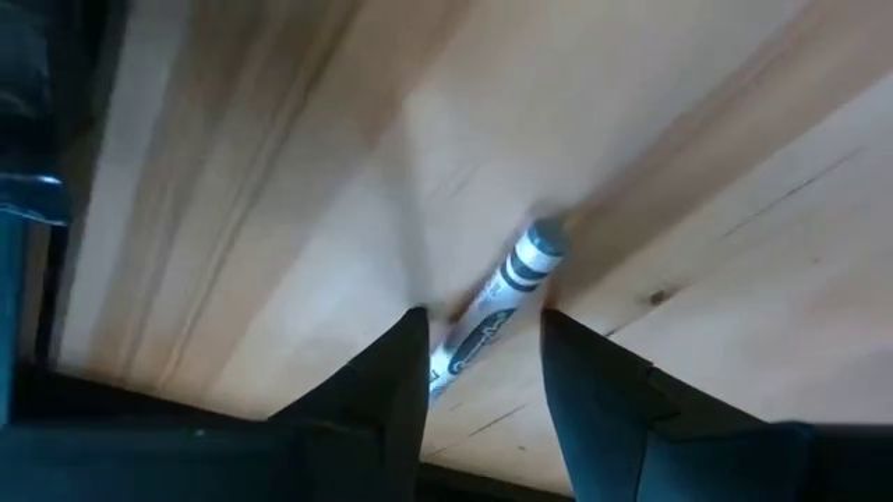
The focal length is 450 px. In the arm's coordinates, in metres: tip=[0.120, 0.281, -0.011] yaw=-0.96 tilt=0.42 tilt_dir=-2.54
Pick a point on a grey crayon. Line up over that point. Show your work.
Grey crayon: at (501, 299)
Going straight down, the gripper lands at: (491, 333)
Gap right in the image ≈ 0.001 m
Gap up in the image ≈ 0.017 m
Image right, in the arm's axes = (cos(yaw), sin(yaw)) = (cos(-0.96), sin(-0.96)) = (0.574, -0.819)
Image up, in the arm's axes = (-sin(yaw), cos(yaw)) = (0.819, 0.574)
Move = gap right · image right + gap up · image up = 0.001 · (0.574, -0.819) + 0.017 · (0.819, 0.574) = (0.014, 0.009) m
Goal = tip + move = (0.120, 0.281) + (0.014, 0.009) = (0.134, 0.290) m
Length of the move = √(0.014² + 0.009²) = 0.017 m
Lined up already (within 0.02 m)? 0.017 < 0.02, so yes
